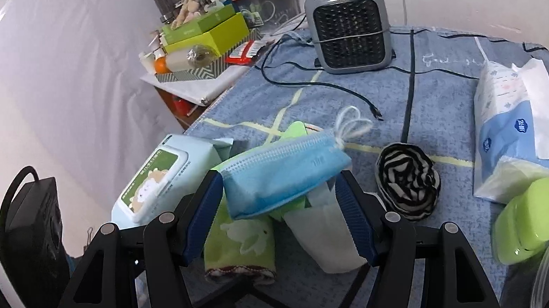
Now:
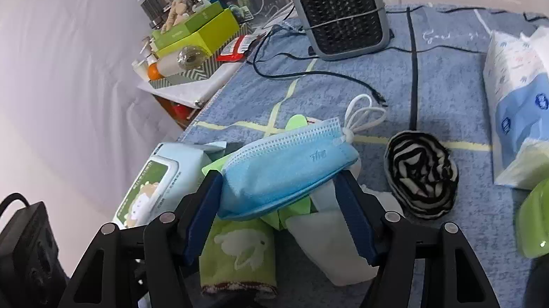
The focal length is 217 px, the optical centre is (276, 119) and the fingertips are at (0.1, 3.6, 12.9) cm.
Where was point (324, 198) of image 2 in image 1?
[319, 196]
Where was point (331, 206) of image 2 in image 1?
[324, 202]
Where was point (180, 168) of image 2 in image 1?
[190, 158]
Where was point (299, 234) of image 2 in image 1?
[295, 227]
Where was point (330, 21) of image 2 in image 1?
[338, 37]
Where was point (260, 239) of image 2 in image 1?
[263, 229]
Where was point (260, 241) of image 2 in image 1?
[263, 230]
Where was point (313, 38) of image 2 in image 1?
[320, 52]
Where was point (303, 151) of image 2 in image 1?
[305, 157]
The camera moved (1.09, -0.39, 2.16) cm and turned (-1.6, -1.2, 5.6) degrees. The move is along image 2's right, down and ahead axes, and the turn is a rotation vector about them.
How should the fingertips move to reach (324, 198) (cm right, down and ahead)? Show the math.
Same point in image 1: (319, 196)
Lens distortion: too large to triangulate
Depth ≈ 11.7 cm
Right of the camera ≈ 2.7 cm
Down from the camera ≈ 4.6 cm
From the fingertips = (right, down, depth) - fingertips = (2.7, 4.6, 11.7) - (0.1, 3.6, 12.9) = (2.6, 1.0, -1.2) cm
Would closing now pinch that exact spot? maybe
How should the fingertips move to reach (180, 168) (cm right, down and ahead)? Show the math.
Same point in image 1: (190, 158)
Lens distortion: too large to triangulate
Depth ≈ 18.7 cm
Right of the camera ≈ -9.1 cm
Down from the camera ≈ 4.6 cm
From the fingertips = (right, down, depth) - fingertips = (-9.1, 4.6, 18.7) - (0.1, 3.6, 12.9) = (-9.2, 1.0, 5.8) cm
Would closing now pinch that exact spot? no
